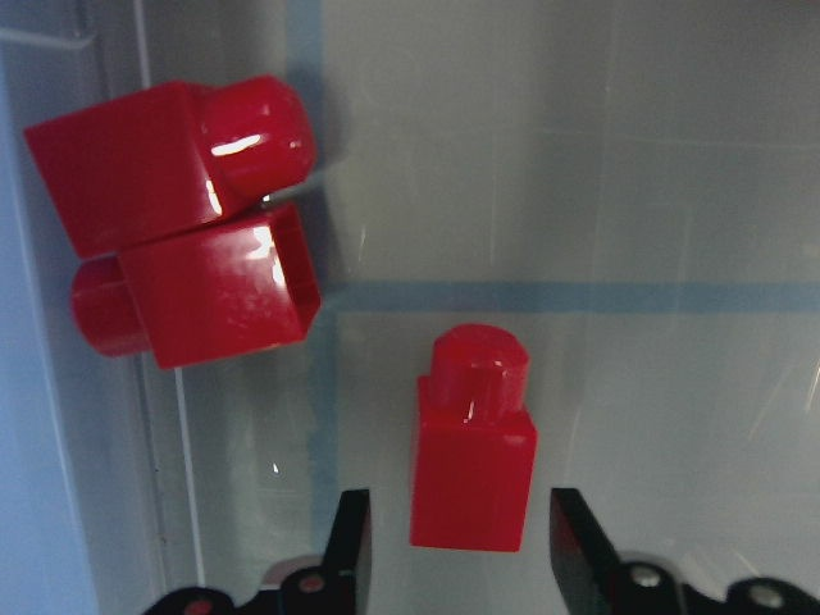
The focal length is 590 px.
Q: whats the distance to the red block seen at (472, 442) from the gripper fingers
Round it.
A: 0.03 metres, roughly.
